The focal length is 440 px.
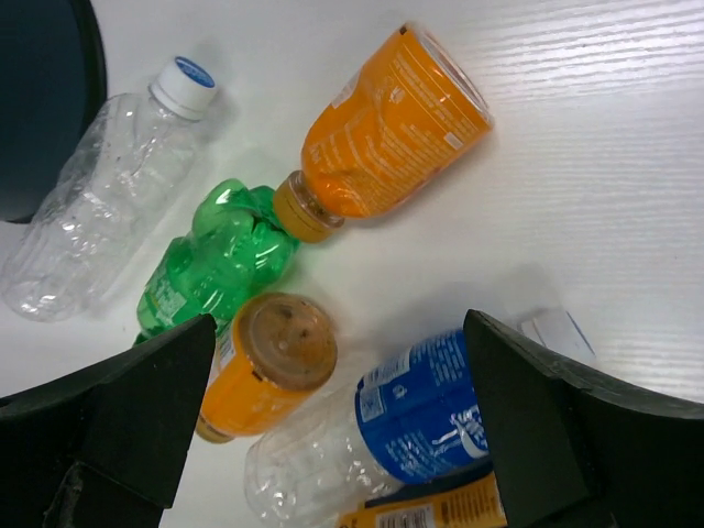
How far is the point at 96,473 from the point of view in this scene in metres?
0.081

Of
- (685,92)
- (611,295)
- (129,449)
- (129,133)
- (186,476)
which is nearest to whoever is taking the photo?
(129,449)

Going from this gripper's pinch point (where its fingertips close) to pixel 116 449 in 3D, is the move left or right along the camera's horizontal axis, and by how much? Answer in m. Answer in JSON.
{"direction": "left", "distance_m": 0.043}

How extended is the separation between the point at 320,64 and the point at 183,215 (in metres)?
0.142

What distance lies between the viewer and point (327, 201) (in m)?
0.218

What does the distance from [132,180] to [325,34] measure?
14.2 cm

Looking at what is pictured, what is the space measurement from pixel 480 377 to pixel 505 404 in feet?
0.073

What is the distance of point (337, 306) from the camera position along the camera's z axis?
0.915 feet

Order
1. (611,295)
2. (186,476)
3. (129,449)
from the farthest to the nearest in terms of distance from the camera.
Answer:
(186,476) > (611,295) > (129,449)

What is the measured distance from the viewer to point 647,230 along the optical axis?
212mm

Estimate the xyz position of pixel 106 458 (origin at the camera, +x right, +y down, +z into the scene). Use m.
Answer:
(-0.049, 0.037, 0.084)

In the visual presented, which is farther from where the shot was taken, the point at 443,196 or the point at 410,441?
the point at 443,196

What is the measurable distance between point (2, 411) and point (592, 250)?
0.238 metres

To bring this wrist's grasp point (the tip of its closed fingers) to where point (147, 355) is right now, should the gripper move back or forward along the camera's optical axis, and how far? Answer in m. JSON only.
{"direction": "back", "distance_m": 0.045}

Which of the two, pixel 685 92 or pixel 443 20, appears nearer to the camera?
pixel 685 92

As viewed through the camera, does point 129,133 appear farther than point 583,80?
Yes

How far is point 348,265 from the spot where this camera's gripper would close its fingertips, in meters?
0.123

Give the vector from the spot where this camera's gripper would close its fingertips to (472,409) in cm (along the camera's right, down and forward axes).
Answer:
(5.9, 4.5, 4.7)

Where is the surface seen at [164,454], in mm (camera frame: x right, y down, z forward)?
(-48, 48, 110)

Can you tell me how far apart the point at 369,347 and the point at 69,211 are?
20.6 cm

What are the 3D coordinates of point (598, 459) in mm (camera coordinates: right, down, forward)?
(39, 30, 68)

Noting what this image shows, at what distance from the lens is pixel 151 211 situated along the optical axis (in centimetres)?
27.6

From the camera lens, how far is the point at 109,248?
0.279m

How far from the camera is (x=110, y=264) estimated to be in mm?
290

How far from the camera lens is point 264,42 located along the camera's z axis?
26.0 cm

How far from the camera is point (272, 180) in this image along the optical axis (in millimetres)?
277

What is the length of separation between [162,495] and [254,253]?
14.3cm
